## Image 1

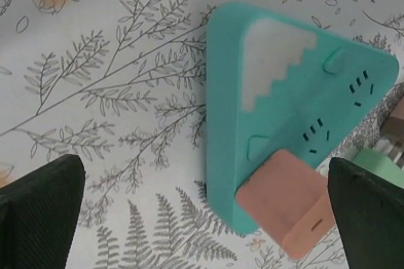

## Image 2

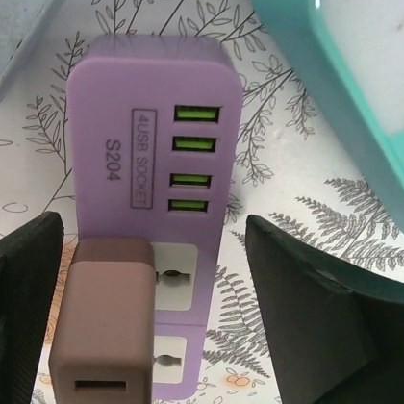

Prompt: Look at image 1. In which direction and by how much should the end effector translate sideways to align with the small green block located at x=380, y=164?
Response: right: 127 mm

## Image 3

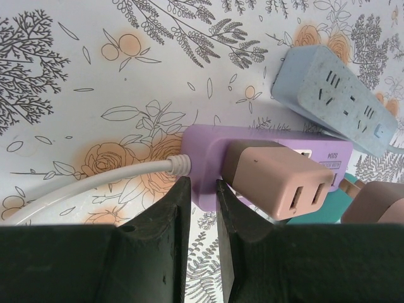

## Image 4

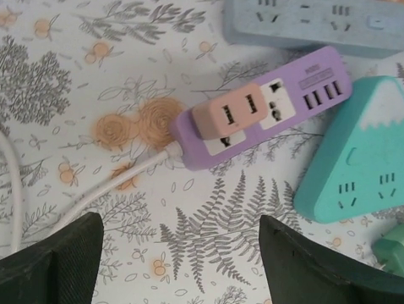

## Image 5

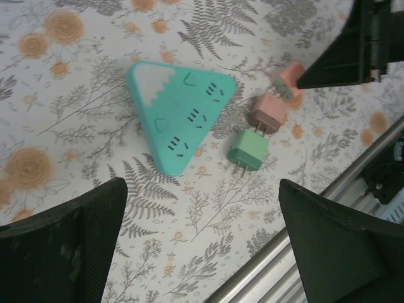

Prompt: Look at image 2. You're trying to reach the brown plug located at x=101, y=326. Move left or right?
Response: left

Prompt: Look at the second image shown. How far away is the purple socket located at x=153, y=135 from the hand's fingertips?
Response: 51 mm

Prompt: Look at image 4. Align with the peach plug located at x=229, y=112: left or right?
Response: right

